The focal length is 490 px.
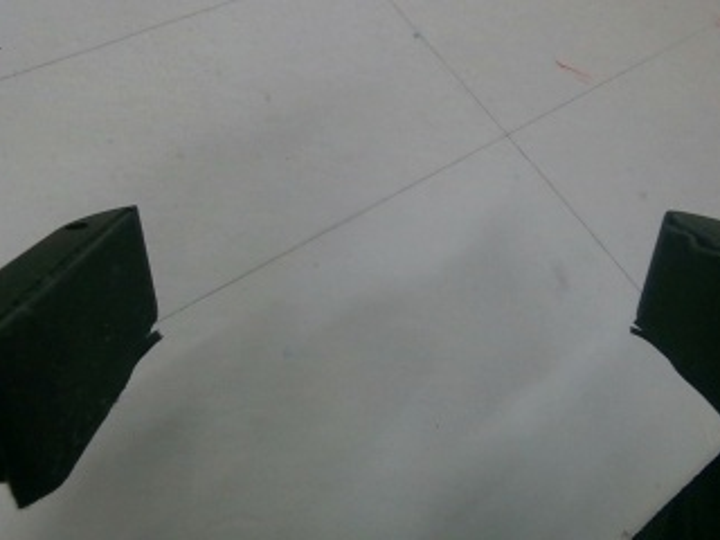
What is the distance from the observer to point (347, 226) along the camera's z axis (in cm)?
14.2

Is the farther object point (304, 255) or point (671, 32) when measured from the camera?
point (671, 32)

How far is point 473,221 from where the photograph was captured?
147mm

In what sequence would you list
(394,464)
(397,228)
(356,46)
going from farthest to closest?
(356,46), (397,228), (394,464)

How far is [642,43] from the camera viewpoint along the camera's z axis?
7.27 inches

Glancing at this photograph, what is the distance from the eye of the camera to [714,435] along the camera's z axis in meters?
0.129

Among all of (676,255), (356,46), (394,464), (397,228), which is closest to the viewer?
(676,255)

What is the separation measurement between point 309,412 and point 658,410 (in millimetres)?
94

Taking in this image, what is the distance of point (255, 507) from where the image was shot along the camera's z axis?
112mm

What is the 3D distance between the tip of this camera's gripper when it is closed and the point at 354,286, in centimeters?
3.0

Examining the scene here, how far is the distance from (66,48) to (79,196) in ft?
0.182

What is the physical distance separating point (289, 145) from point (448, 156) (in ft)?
0.165

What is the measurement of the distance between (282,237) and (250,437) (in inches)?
2.13

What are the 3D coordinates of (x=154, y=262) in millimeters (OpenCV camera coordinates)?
(-55, -2, 132)

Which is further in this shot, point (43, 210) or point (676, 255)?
point (43, 210)

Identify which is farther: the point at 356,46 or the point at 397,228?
the point at 356,46

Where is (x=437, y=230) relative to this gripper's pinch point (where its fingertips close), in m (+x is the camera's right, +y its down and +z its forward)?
(0.017, -0.007, 0.037)

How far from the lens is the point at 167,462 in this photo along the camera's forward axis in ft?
0.373

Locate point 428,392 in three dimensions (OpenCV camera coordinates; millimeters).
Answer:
(18, 32, 126)

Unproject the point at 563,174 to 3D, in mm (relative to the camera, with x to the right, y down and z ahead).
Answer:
(66, -31, 158)

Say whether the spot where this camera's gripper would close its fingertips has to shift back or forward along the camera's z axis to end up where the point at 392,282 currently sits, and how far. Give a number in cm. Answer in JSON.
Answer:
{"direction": "forward", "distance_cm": 2.9}

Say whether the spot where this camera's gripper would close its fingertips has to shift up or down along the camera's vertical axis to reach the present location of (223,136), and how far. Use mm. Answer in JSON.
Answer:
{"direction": "up", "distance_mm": 36}

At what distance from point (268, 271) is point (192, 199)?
3.1cm

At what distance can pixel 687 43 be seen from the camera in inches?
7.37

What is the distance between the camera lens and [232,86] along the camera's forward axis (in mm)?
157

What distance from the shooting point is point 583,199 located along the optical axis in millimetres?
155

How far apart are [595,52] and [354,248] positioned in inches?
4.87
